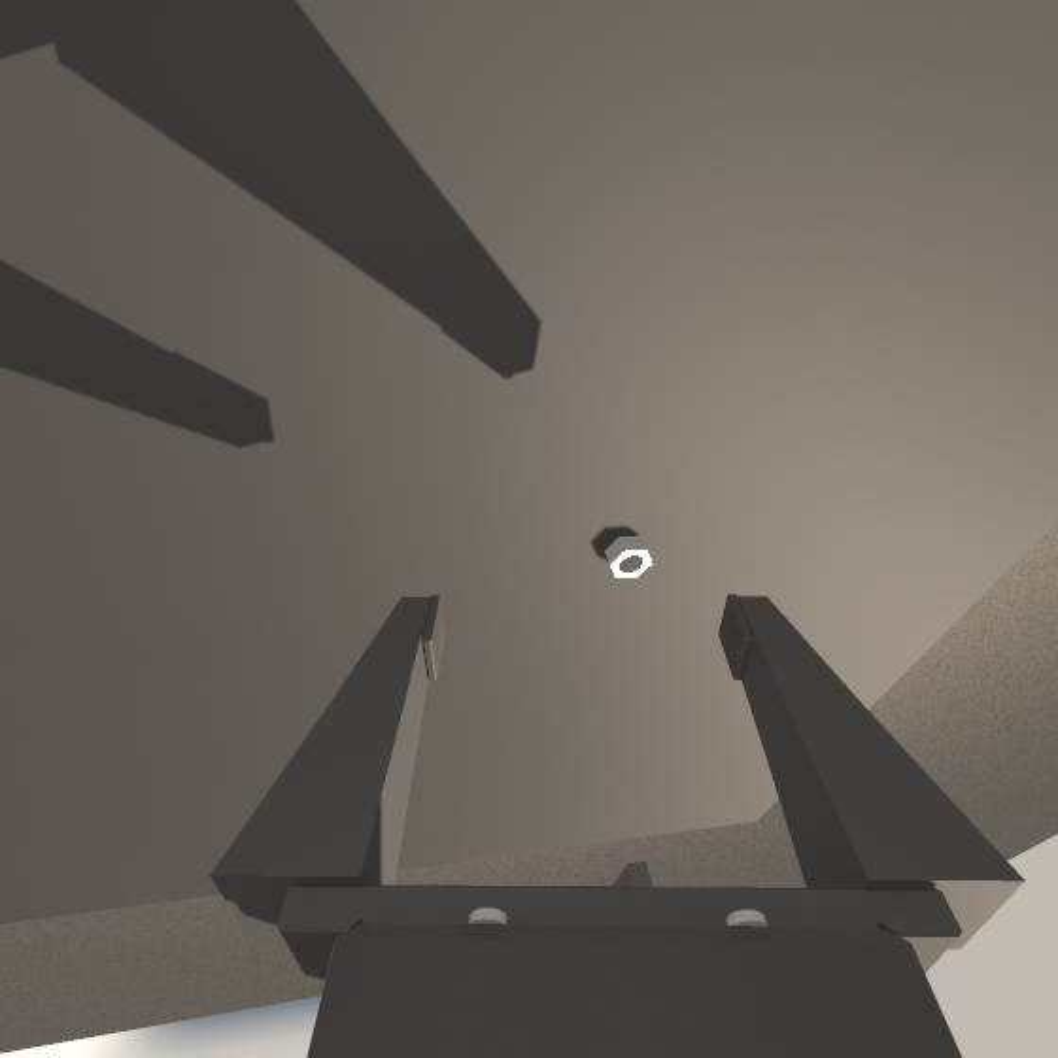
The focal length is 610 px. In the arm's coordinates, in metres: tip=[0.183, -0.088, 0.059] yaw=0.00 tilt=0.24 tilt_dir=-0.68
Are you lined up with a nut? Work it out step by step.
Nut: pixel (631, 563)
Spot straight below the gripper: (543, 488)
Error right in the picture ~ 0.030 m
Error up in the picture ~ -0.034 m
Picture right, in the arm's axes = (cos(yaw), sin(yaw)) = (cos(0.00), sin(0.00)) = (1.000, 0.000)
Picture up, in the arm's axes = (-sin(yaw), cos(yaw)) = (0.000, 1.000)
Move = error right * picture right + error up * picture up = 0.030 * (1.000, 0.000) + (-0.034) * (0.000, 1.000) = (0.030, -0.034) m
Goal = tip + move = (0.183, -0.088) + (0.030, -0.034) = (0.213, -0.122) m
Length of the move = sqrt(0.030**2 + (-0.034)**2) = 0.045 m
Lined up (within 0.02 m)? 0.045 >= 0.02, so no
